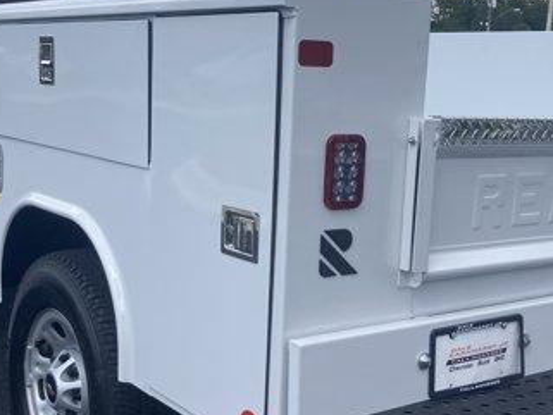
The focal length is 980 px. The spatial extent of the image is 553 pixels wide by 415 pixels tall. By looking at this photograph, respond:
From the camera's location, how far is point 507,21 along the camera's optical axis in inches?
1428

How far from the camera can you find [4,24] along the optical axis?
3.65 meters

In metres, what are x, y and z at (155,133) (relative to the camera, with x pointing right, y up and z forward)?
(-0.34, 0.21, 2.76)

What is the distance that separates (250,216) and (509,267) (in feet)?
2.72

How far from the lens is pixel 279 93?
2289 mm

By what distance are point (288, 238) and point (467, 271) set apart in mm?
619

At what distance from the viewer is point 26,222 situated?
147 inches

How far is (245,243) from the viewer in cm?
242

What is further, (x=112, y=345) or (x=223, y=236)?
(x=112, y=345)

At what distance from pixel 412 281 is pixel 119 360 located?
3.16 feet

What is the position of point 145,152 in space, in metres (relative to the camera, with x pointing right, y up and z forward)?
(-0.38, 0.16, 2.81)

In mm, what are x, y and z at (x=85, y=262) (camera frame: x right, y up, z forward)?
(-641, -185, 3288)

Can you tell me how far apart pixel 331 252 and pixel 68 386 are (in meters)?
1.38

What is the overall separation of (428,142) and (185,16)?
0.72 meters

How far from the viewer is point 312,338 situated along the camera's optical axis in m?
2.37

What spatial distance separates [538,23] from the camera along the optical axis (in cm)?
3652

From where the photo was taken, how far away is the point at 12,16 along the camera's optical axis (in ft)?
11.6

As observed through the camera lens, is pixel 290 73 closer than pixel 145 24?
Yes

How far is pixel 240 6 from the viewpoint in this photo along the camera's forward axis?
2361mm

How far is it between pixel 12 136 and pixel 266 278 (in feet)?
5.53
